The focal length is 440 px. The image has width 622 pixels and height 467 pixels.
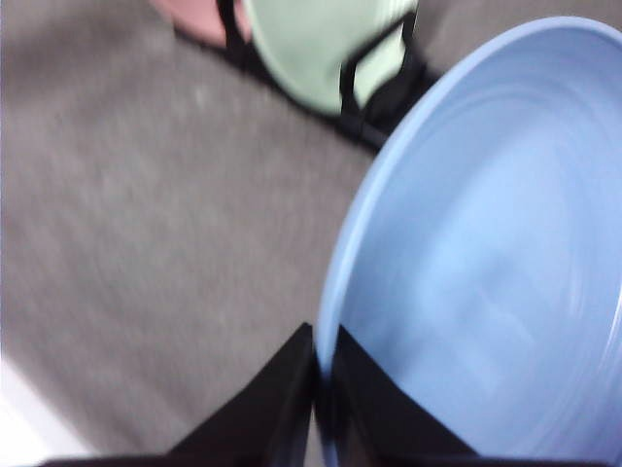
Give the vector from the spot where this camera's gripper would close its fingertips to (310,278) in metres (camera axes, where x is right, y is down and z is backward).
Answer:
(-0.007, 0.006, -0.207)

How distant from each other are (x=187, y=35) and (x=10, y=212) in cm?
24.2

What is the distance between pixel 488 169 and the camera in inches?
6.11

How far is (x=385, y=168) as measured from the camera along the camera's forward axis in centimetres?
10.6

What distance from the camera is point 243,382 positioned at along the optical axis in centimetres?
29.4

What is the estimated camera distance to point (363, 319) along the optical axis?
134 millimetres

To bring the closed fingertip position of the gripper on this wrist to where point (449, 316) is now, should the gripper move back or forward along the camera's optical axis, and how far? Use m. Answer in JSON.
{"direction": "forward", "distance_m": 0.033}

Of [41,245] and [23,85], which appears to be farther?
[23,85]

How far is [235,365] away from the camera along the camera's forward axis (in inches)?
11.76

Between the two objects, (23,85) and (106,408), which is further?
(23,85)

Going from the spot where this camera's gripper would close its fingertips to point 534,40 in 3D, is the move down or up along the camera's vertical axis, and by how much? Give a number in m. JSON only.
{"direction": "up", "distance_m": 0.090}

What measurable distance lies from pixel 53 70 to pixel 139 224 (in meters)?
0.20

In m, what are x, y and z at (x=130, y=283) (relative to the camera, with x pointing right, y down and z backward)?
(-0.138, 0.038, -0.323)

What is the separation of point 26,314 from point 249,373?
0.16m

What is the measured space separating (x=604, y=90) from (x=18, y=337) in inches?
14.28

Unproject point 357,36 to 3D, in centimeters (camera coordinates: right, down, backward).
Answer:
(3.6, -18.1, -40.8)

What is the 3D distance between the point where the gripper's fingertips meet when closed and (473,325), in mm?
68

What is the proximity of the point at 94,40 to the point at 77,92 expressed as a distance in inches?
2.91

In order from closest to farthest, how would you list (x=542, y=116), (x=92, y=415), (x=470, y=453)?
(x=470, y=453)
(x=542, y=116)
(x=92, y=415)

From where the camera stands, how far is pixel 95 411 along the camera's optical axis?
28.1cm

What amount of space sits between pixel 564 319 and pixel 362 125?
0.24 meters

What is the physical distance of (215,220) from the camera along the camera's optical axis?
1.153 feet

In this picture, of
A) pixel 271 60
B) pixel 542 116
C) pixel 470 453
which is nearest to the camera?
pixel 470 453

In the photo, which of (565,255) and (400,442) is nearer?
(400,442)

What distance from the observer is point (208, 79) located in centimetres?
42.7

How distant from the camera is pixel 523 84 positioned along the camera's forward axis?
148mm

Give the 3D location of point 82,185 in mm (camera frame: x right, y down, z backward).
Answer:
(-194, -38, -362)
